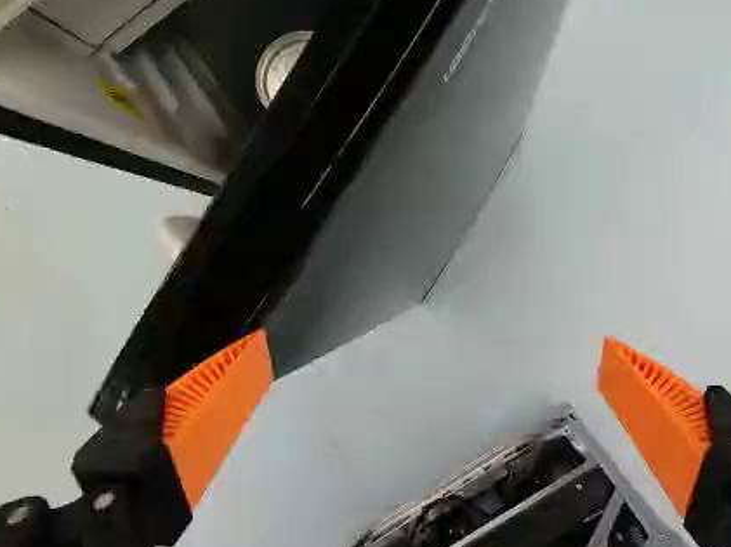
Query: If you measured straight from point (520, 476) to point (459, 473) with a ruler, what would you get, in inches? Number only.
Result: 5.0
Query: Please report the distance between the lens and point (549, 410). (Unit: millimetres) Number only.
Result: 848
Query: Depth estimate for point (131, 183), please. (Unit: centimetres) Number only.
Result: 111.1
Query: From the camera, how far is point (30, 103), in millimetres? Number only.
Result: 287
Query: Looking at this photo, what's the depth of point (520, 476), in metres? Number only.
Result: 0.782
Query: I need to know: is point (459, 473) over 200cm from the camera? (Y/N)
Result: N
